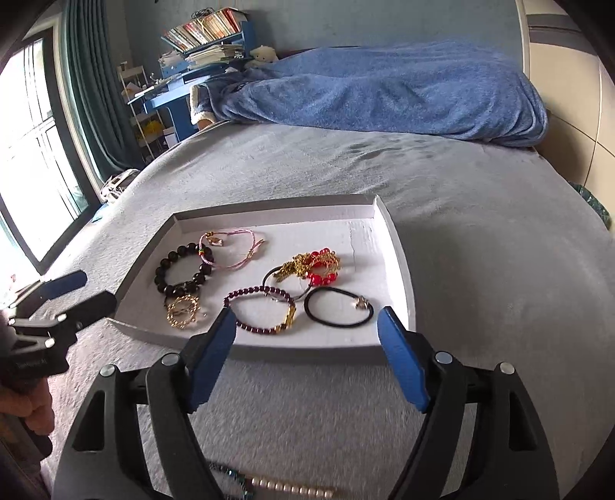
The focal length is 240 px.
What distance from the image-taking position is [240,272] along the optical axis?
0.831ft

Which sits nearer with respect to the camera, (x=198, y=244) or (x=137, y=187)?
(x=198, y=244)

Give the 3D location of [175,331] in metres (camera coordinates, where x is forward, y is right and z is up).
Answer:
(0.202, -0.129, -0.079)

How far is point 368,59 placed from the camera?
0.69 m

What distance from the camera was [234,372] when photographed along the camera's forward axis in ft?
0.56

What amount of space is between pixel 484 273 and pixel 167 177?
0.66 metres

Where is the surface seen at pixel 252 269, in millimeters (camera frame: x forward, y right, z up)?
(254, -57, -18)

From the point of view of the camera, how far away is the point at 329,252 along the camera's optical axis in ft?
0.77

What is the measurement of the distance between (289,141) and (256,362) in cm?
57.0

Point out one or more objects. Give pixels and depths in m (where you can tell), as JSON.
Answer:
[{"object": "window", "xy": [39, 154]}, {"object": "shallow white tray", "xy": [384, 269], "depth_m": 0.228}, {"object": "black bead bracelet", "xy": [163, 265]}, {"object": "bead strand", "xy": [288, 489]}, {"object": "black hair tie", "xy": [334, 325]}, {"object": "pink cord bracelet", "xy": [243, 259]}]

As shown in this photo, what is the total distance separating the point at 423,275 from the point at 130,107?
90.53 inches

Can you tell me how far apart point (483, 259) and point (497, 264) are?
0.02m

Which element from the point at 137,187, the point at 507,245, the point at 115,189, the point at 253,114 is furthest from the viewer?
the point at 115,189

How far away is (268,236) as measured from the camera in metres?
0.29

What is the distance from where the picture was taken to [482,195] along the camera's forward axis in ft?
1.04

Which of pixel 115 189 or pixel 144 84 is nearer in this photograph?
pixel 115 189

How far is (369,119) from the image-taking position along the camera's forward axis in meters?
0.66

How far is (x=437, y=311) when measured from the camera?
0.613 feet
